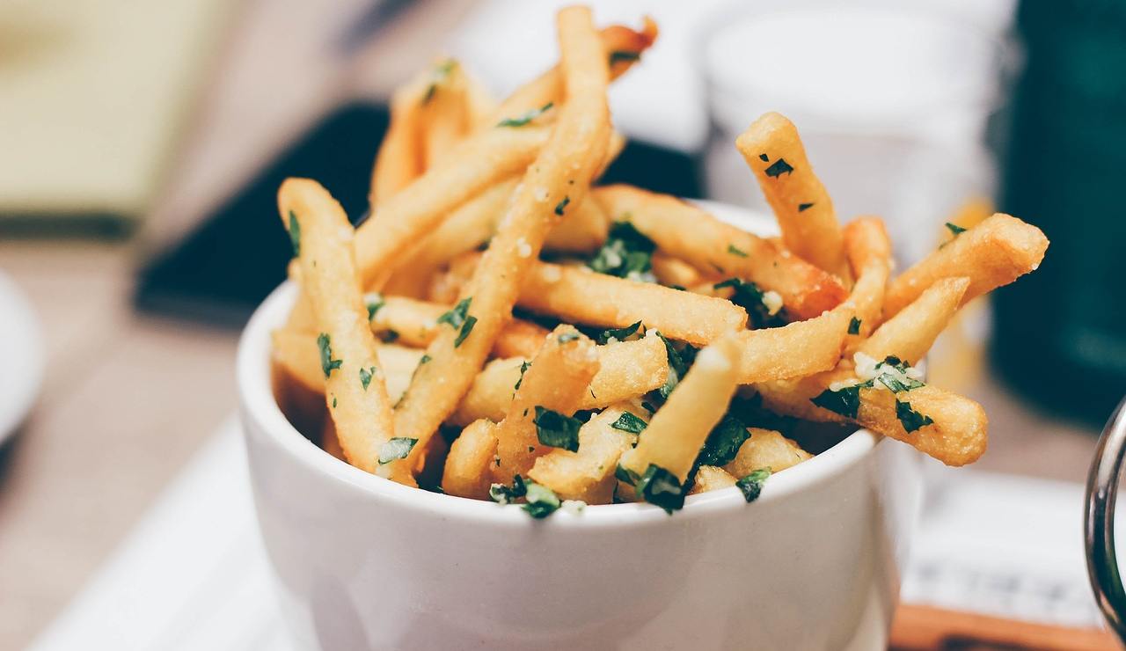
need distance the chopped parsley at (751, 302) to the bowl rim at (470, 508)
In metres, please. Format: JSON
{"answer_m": 0.06}
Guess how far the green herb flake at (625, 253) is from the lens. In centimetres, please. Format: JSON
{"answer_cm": 29}
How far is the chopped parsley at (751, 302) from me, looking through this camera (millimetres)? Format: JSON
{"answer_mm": 274}
